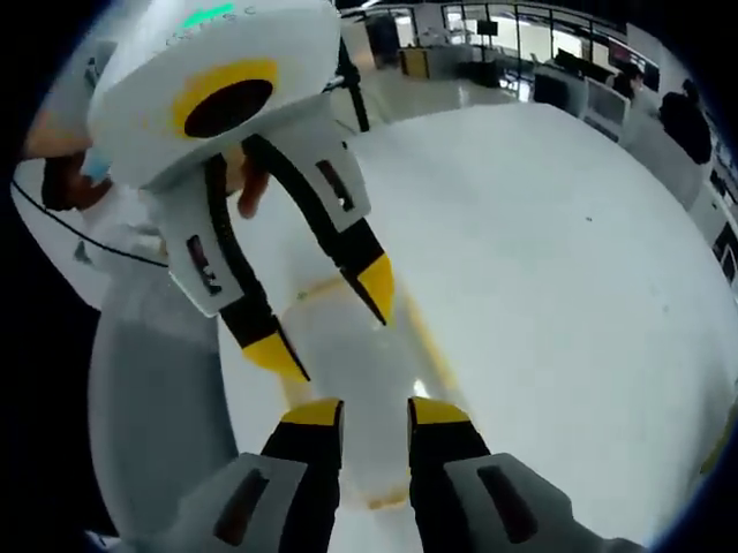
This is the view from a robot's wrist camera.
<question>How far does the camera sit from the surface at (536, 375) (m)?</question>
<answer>About 0.193 m.</answer>
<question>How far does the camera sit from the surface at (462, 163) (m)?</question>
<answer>About 0.391 m.</answer>
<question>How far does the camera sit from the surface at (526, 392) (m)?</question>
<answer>About 0.187 m.</answer>
